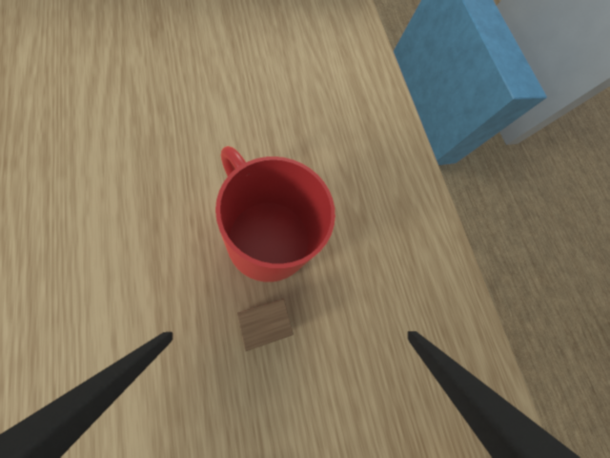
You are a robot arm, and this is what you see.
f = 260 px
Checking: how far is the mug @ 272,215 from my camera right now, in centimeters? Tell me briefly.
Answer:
The camera is separated from the mug @ 272,215 by 27.1 cm.
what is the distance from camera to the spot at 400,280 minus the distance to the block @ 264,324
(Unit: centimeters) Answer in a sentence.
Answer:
The distance from the camera to the spot at 400,280 minus the distance to the block @ 264,324 comes out to 7.3 cm.
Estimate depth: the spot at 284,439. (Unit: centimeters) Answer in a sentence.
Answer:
Relative to the camera, the spot at 284,439 sits at a depth of 21.9 cm.
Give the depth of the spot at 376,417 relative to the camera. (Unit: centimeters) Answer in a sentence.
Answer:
The distance from the camera to the spot at 376,417 is 23.8 cm.
